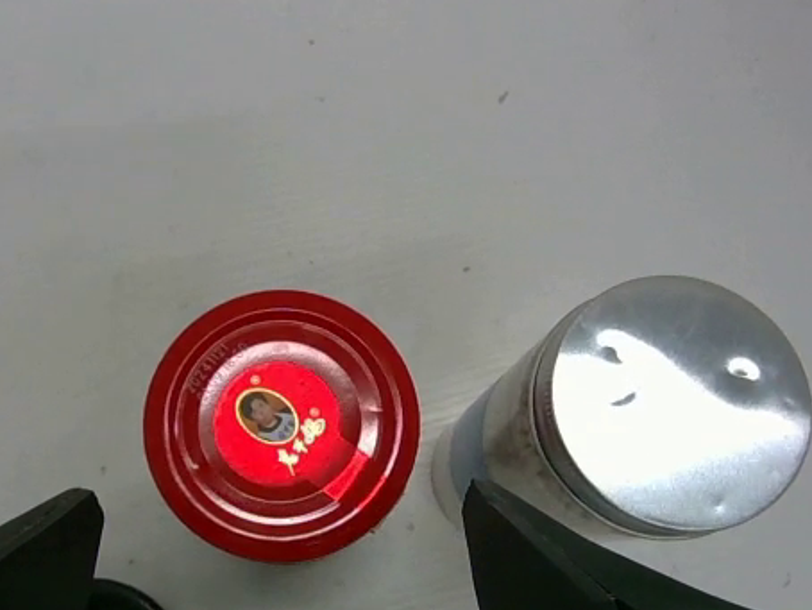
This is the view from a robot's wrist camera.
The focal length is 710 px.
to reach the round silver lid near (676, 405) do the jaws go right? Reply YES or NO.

YES

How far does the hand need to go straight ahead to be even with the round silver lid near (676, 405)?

1.5 cm

